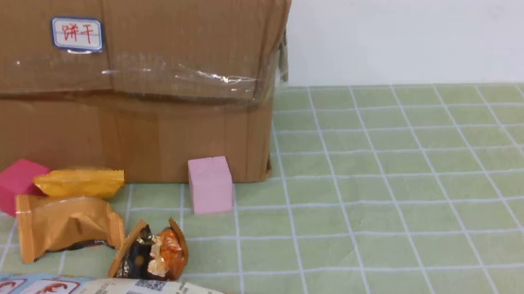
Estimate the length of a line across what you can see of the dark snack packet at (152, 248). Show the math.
Actual size ≈ 5.4 cm
Endpoints: (121, 247), (187, 250)
Apparent size = √((187 - 121)² + (250 - 247)²) = 66 px
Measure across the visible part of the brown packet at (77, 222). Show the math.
Actual size ≈ 8.4 cm
Endpoints: (18, 229), (121, 218)
Apparent size = √((121 - 18)² + (229 - 218)²) = 104 px
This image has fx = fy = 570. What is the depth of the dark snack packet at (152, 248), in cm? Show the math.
Depth = focal length · actual size / apparent size = 570 · 5.4 / 66 = 46.6 cm
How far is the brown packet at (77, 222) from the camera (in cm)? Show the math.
Depth = focal length · actual size / apparent size = 570 · 8.4 / 104 = 46.0 cm
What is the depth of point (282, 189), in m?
0.552
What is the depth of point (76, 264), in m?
0.477
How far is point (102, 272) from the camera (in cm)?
47.0
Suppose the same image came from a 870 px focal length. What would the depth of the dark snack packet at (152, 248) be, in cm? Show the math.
Depth = focal length · actual size / apparent size = 870 · 5.4 / 66 = 71.2 cm
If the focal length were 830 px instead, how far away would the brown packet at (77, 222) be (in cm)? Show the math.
Depth = focal length · actual size / apparent size = 830 · 8.4 / 104 = 67.0 cm
